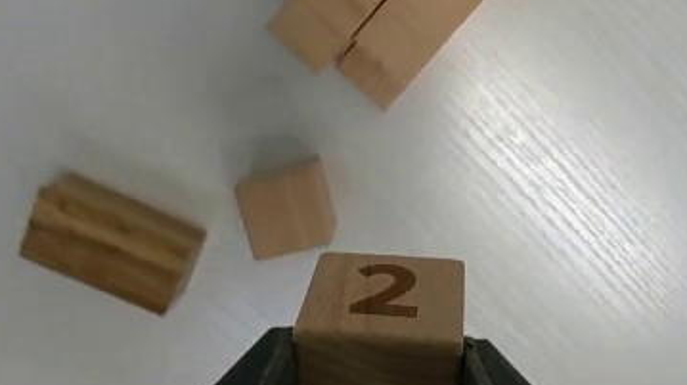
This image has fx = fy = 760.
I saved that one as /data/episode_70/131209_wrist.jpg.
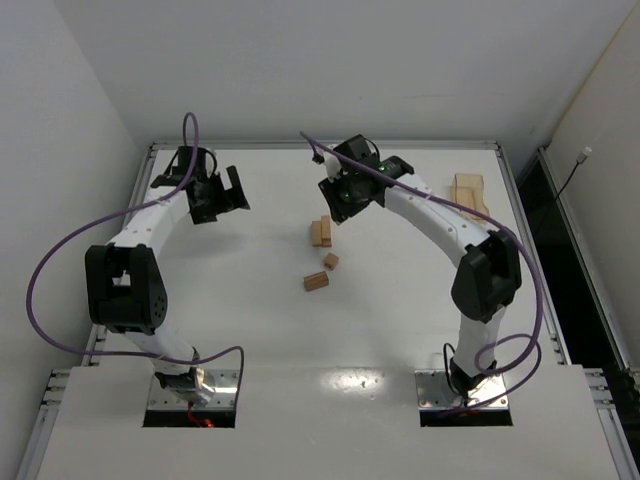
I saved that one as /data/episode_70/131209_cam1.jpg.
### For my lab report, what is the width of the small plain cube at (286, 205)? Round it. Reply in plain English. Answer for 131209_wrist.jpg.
For the small plain cube at (286, 205), the width is 0.03 m.

